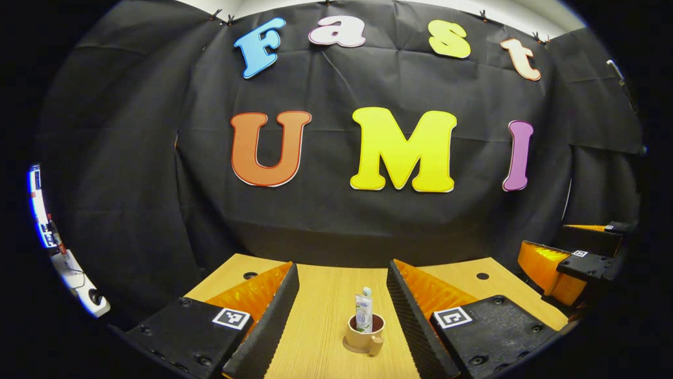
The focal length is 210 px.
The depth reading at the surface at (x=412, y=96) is 587 millimetres.
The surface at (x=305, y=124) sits 644 millimetres from the camera.
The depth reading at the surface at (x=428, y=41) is 550 millimetres.
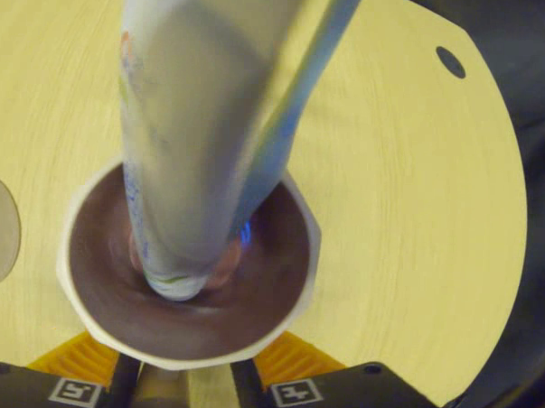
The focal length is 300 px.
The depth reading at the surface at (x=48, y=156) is 137 millimetres.
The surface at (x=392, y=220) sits 204 millimetres from the camera.
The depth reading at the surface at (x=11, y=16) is 125 millimetres.
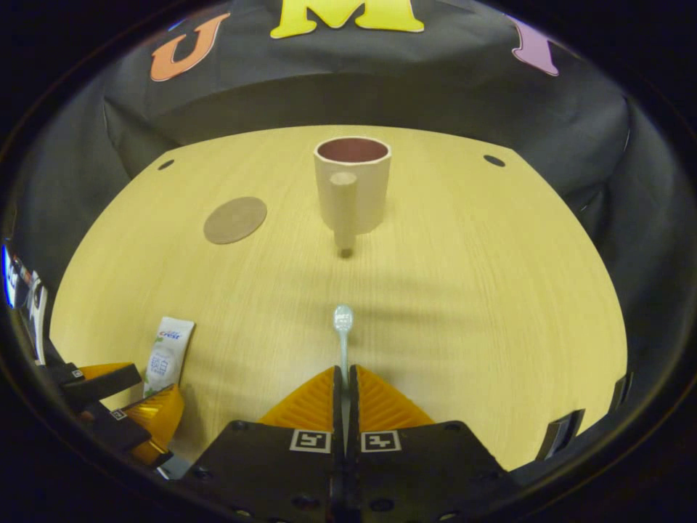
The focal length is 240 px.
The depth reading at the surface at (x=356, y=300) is 205 millimetres.
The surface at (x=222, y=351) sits 173 millimetres from the camera.
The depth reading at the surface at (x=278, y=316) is 196 millimetres.
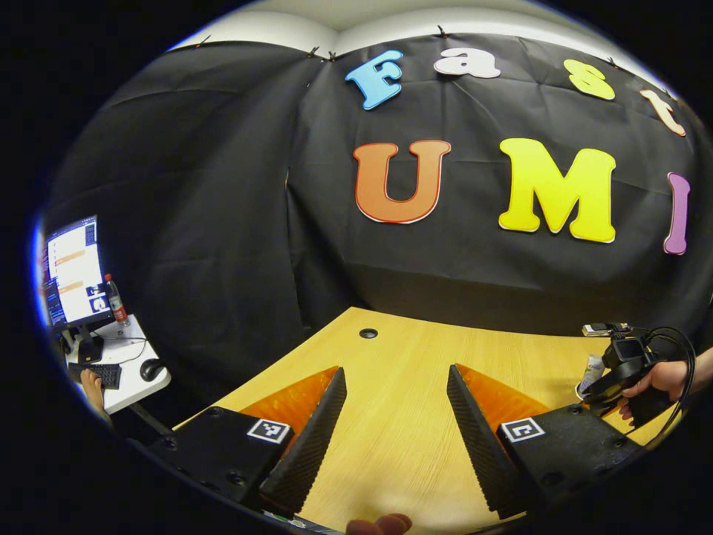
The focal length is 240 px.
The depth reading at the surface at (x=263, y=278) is 746 millimetres.
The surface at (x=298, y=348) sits 542 millimetres from the camera.
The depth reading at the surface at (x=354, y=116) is 674 millimetres.
